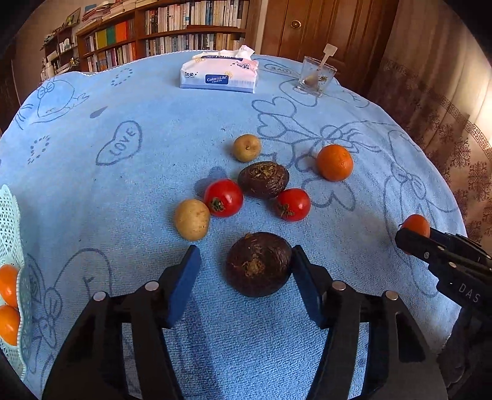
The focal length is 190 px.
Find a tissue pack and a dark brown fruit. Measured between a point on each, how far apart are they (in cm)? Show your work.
Tissue pack: pixel (219, 72), depth: about 24.7 cm
Dark brown fruit: pixel (258, 260), depth: about 10.5 cm
Gap in the image plane: about 24.1 cm
Depth gap = 24.7 - 10.5 = 14.2 cm
Straight-line distance = sqrt(gap in the image plane^2 + depth gap^2) = sqrt(24.1^2 + 14.2^2) = 28.0 cm
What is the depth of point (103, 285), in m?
0.097
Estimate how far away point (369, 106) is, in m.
0.324
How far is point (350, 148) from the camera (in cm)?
22.6
